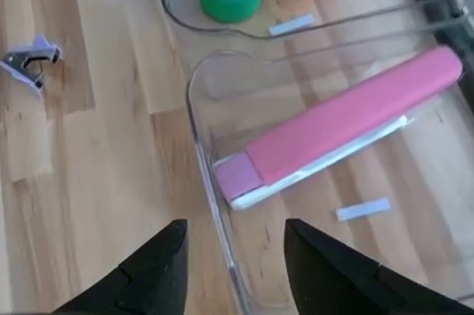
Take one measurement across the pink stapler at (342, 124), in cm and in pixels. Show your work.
Real size ≈ 17.6 cm
Edges: (221, 188), (460, 63)
Size in the image = √((460 − 221)² + (188 − 63)²) = 270 px
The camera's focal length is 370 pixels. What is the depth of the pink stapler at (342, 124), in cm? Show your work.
Distance from the camera = focal length × real size / size in the image = 370 × 17.6 / 270 = 24.1 cm
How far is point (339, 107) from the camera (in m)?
0.242
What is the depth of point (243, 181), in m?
0.252
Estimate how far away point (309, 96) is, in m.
0.326
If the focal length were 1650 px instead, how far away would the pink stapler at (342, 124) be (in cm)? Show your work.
Distance from the camera = focal length × real size / size in the image = 1650 × 17.6 / 270 = 107.6 cm
